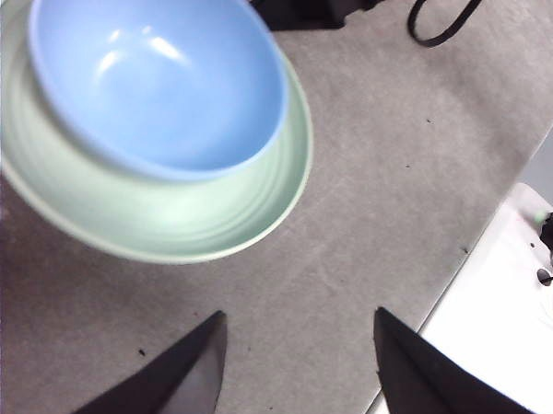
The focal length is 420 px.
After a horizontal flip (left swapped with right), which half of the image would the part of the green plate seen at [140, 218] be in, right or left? right
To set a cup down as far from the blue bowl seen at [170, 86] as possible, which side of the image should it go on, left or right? right
